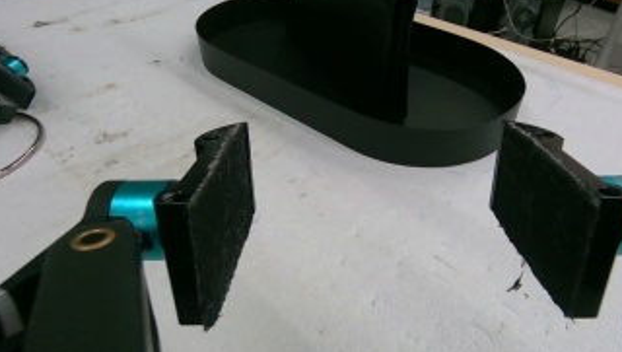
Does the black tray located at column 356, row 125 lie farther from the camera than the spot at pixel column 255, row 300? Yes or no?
Yes.

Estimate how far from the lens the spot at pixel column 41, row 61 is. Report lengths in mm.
394 millimetres, roughly.

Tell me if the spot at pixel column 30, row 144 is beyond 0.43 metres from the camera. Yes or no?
No.

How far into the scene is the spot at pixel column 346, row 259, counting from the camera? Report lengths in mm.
214 millimetres, roughly.

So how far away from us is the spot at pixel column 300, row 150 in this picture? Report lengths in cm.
I'd say 28.3 centimetres.

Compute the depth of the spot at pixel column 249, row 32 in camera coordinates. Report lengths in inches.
Its depth is about 17.1 inches.

